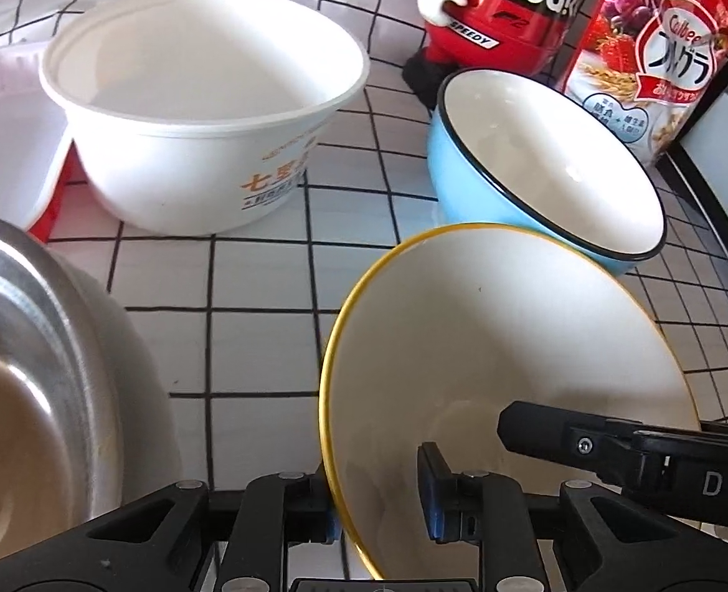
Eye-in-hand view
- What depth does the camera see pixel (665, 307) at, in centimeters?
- approx. 29.8 centimeters
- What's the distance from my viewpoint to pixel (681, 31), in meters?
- approx. 0.268 meters
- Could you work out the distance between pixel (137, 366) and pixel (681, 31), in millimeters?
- approx. 423 millimeters
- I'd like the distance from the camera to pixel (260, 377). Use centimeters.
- approx. 18.9 centimeters
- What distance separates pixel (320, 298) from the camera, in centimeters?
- approx. 21.7 centimeters
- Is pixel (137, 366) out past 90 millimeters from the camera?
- yes
